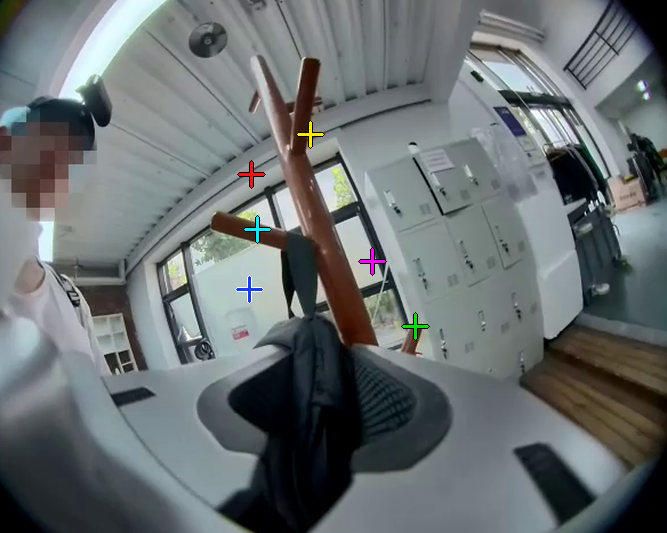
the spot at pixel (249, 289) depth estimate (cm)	193
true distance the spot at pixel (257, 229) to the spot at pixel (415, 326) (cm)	21
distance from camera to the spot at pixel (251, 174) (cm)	163
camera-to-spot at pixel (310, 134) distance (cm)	144
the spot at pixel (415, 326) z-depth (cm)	20
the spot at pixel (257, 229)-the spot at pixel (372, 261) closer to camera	spot at pixel (257, 229)
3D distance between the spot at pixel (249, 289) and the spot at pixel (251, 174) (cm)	134
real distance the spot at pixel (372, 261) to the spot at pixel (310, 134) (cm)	145
